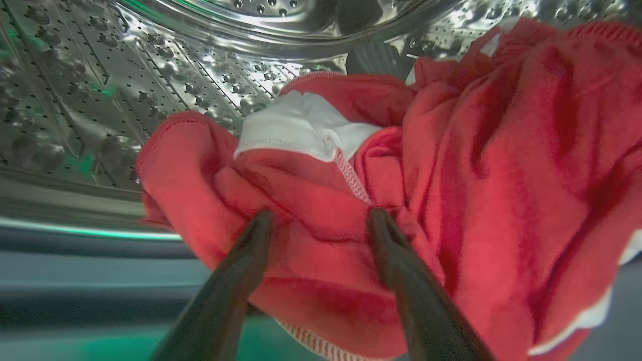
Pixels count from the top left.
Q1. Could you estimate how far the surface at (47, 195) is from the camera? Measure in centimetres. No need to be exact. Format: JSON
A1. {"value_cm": 11}

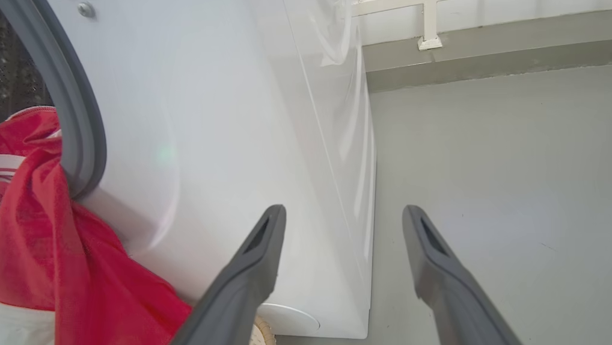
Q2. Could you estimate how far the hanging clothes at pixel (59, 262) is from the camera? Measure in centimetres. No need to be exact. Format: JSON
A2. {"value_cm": 25}

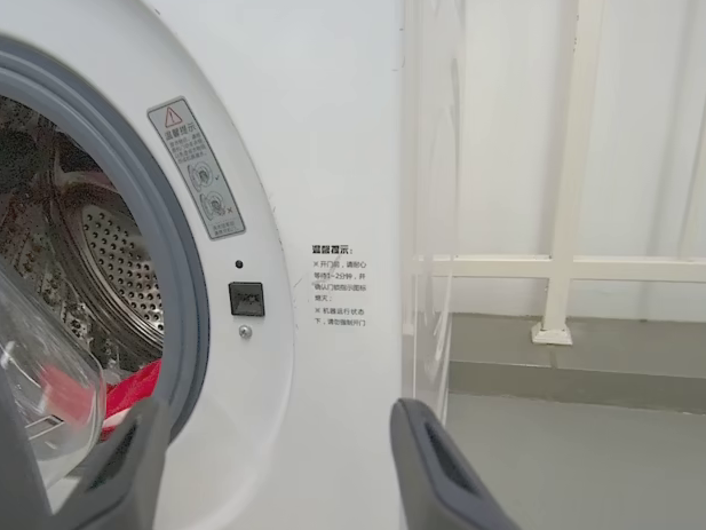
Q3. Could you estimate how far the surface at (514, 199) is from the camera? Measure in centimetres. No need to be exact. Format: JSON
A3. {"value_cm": 108}

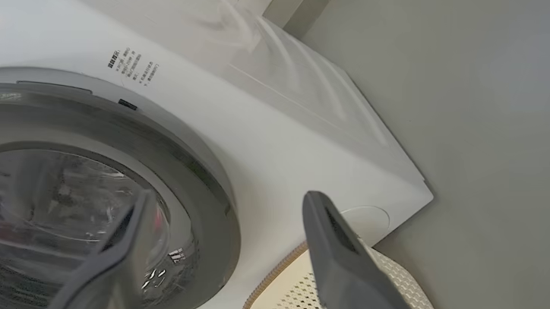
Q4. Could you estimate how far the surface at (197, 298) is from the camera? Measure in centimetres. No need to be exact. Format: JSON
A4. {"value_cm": 59}

